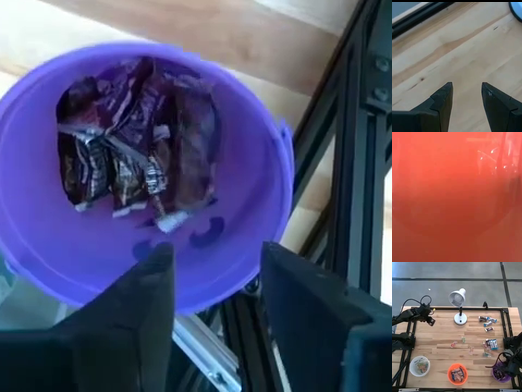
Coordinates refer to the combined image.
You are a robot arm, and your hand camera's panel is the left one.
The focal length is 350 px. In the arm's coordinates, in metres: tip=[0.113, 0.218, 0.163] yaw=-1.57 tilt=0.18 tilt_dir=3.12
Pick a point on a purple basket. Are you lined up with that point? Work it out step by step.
Purple basket: at (21, 142)
Spot straight below the gripper: (205, 99)
Error right in the image ≈ -0.095 m
Error up in the image ≈ 0.005 m (measured parallel to the ground, though from here the point appears below the landing spot)
Image right, in the arm's axes = (cos(yaw), sin(yaw)) = (cos(-1.57), sin(-1.57)) = (0.001, -1.000)
Image up, in the arm's axes = (-sin(yaw), cos(yaw)) = (1.000, 0.001)
Move = error right × image right + error up × image up = -0.095 × (0.001, -1.000) + 0.005 × (1.000, 0.001) = (0.005, 0.095) m
New position = tip + move = (0.113, 0.218) + (0.005, 0.095) = (0.118, 0.313) m
Distance to move = √(0.005² + 0.095²) = 0.095 m
Lined up (within 0.02 m)? 0.095 ≥ 0.02, so no
